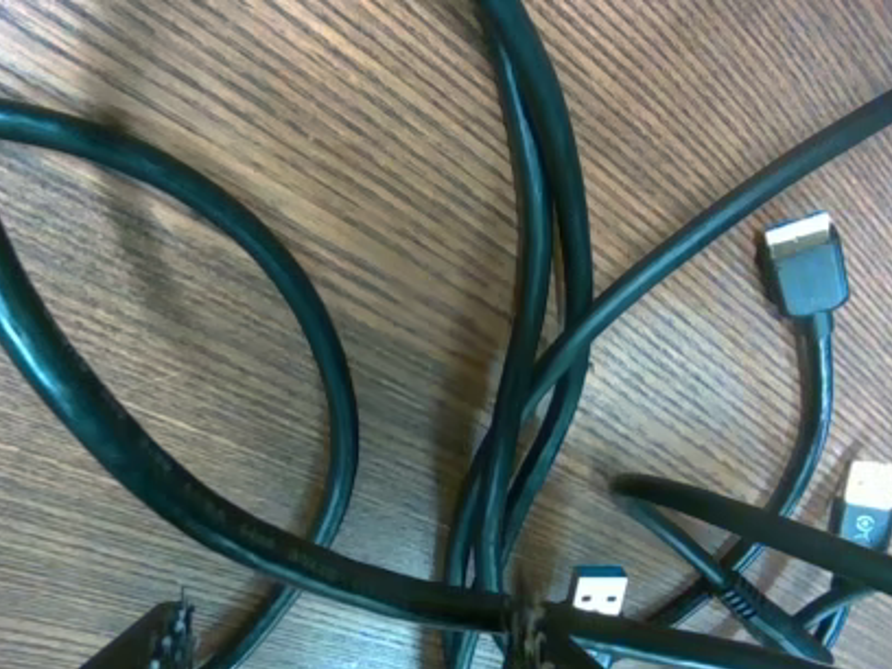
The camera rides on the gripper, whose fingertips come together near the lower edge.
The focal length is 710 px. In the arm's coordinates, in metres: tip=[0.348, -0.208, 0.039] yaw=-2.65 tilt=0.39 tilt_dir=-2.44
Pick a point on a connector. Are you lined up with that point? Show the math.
Connector: pixel (803, 254)
Spot straight below the gripper: (257, 477)
Offset right in the image ~ 0.123 m
Offset up in the image ~ 0.040 m
Image right, in the arm's axes = (cos(yaw), sin(yaw)) = (cos(-2.65), sin(-2.65)) = (-0.882, -0.472)
Image up, in the arm's axes = (-sin(yaw), cos(yaw)) = (0.472, -0.882)
Move = offset right * image right + offset up * image up = 0.123 * (-0.882, -0.472) + 0.040 * (0.472, -0.882) = (-0.090, -0.093) m
Target = tip + move = (0.348, -0.208) + (-0.090, -0.093) = (0.258, -0.301) m
Distance to move = sqrt((-0.090)**2 + (-0.093)**2) = 0.129 m
Lined up (within 0.02 m)? 0.129 >= 0.02, so no
